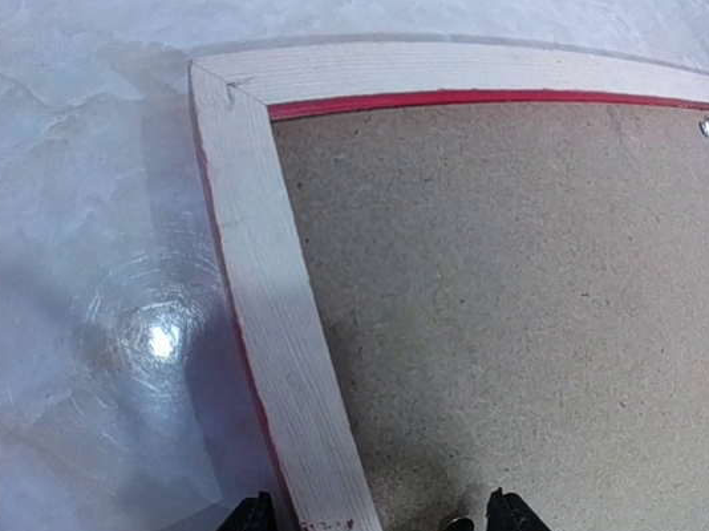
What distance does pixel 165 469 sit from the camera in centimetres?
9.1

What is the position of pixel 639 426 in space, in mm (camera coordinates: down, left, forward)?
(48, -85, 117)

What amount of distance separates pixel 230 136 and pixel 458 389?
75 millimetres

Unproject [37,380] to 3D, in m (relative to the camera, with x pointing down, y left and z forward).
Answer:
(0.025, 0.071, 0.086)

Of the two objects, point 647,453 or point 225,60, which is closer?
point 225,60

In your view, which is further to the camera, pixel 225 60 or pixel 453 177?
pixel 453 177

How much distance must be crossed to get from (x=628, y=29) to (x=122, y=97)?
217mm

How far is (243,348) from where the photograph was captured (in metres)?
0.09

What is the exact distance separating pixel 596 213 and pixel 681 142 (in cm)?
7.3

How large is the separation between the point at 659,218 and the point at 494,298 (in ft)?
0.26

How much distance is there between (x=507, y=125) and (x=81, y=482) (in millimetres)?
141

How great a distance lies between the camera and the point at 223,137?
0.297 ft

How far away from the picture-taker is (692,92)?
0.15 m

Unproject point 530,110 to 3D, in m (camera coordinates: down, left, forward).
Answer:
(-0.046, -0.052, 0.128)

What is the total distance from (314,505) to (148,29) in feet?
0.41

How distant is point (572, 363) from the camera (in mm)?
114

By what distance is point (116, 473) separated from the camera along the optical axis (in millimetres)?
88

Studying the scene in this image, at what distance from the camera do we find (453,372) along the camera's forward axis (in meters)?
0.10

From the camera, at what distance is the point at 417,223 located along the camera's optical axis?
0.11 metres

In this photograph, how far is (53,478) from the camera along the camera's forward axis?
83mm

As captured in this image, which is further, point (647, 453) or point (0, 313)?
point (647, 453)
